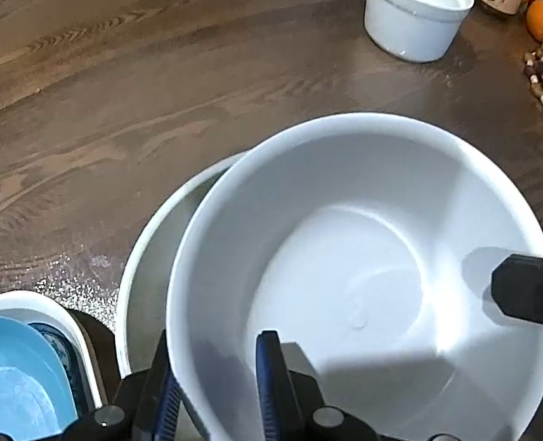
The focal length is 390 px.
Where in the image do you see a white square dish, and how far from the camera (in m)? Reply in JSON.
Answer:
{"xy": [16, 306], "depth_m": 0.145}

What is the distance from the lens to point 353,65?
260 millimetres

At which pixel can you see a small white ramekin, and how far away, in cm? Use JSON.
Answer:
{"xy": [416, 5], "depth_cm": 21.5}

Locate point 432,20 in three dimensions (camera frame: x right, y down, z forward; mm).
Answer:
(112, -135, 223)

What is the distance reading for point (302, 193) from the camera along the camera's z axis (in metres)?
0.12

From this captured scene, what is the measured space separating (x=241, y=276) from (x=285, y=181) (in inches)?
1.28

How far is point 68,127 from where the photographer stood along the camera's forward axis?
0.22 m

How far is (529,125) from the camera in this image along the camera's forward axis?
0.25m

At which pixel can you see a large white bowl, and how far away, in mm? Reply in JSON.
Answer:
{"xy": [359, 275], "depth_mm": 133}

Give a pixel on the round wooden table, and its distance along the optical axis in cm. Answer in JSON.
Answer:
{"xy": [35, 97], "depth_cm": 23.7}

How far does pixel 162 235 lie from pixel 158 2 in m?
0.27

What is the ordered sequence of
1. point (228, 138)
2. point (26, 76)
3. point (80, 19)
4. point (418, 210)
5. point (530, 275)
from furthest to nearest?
point (80, 19), point (26, 76), point (228, 138), point (418, 210), point (530, 275)

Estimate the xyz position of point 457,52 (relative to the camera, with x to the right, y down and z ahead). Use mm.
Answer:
(160, -143, 283)

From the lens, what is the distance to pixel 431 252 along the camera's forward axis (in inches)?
5.18

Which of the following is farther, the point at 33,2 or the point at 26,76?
the point at 33,2

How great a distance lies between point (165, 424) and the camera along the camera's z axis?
0.07m

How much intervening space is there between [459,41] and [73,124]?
12.59 inches

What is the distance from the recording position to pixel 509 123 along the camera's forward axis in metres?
0.25

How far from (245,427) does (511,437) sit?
0.08 meters

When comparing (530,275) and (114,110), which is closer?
(530,275)

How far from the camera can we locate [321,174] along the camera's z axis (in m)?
0.12
